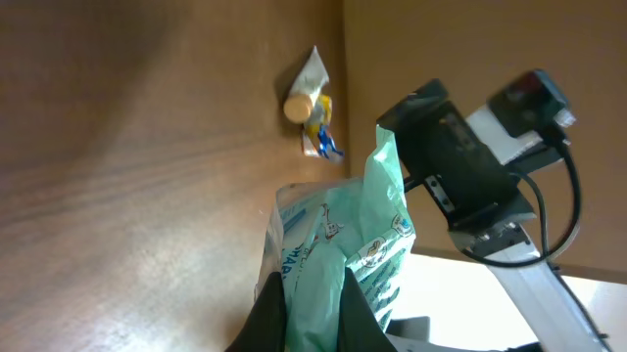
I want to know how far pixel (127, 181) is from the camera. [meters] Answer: 0.289 m.
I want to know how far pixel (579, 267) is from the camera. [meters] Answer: 0.816 m.
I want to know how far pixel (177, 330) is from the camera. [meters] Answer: 0.348 m.
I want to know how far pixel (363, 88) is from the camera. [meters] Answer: 0.930 m.
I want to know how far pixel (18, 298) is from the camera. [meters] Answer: 0.215 m.
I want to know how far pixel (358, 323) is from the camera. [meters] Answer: 0.064 m.
